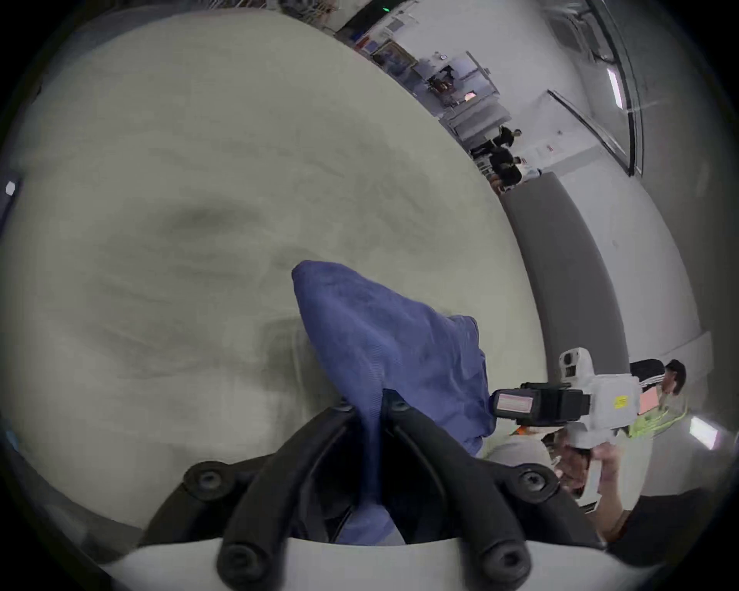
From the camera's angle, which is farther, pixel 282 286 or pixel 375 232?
pixel 375 232

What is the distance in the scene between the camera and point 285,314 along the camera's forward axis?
0.16 m

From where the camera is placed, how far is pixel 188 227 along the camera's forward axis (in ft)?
0.39

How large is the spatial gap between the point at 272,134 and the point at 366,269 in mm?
195

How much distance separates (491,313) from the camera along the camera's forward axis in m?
0.46

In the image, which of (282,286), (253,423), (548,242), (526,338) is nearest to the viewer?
(253,423)

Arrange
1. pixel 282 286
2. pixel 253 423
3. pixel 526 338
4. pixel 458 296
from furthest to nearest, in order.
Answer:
pixel 526 338 > pixel 458 296 > pixel 282 286 > pixel 253 423

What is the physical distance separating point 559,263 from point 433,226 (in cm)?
118.1

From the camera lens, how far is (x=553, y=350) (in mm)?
905

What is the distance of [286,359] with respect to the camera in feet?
0.48

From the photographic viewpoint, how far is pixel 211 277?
0.13 meters

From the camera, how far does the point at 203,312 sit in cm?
11.6

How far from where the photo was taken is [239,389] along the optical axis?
118 mm

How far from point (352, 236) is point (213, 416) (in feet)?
0.67

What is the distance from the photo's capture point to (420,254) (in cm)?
30.9

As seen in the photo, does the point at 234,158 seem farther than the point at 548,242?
No

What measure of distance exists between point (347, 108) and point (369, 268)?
34.2 centimetres

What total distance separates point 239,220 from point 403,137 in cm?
47.8

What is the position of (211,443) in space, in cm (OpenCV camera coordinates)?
(-10.0, 9.2, 9.3)

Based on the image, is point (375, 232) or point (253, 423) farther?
point (375, 232)

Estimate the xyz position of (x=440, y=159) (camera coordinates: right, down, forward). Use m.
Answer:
(0.224, -0.436, 0.586)

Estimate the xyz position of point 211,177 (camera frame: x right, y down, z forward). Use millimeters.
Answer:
(-135, -101, 137)

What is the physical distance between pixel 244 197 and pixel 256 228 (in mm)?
33
